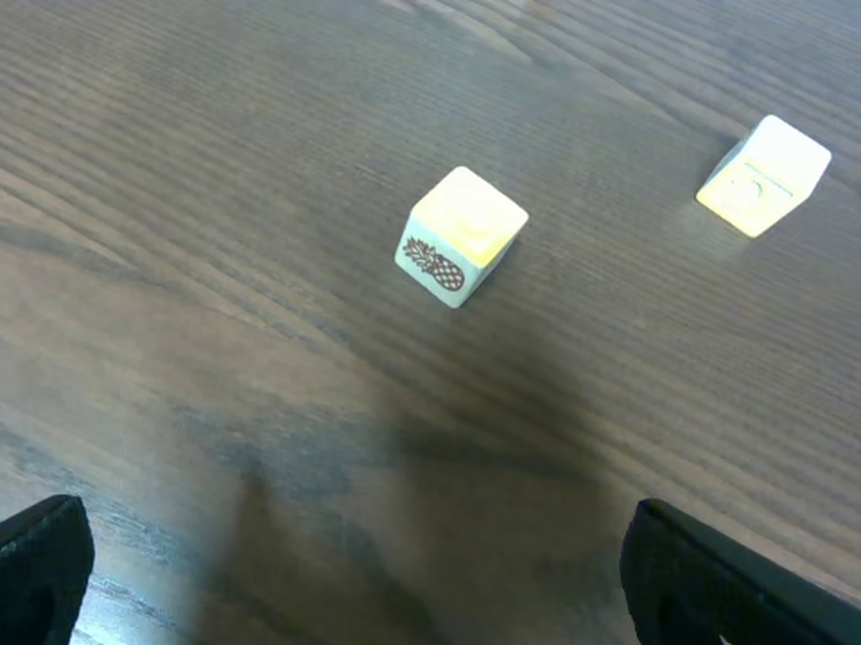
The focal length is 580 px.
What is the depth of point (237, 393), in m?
0.182
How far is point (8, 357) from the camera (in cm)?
17.8
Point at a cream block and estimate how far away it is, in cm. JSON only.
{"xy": [765, 172], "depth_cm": 21.9}
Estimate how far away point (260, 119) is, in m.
0.231
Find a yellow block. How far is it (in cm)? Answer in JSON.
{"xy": [460, 237], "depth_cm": 18.2}
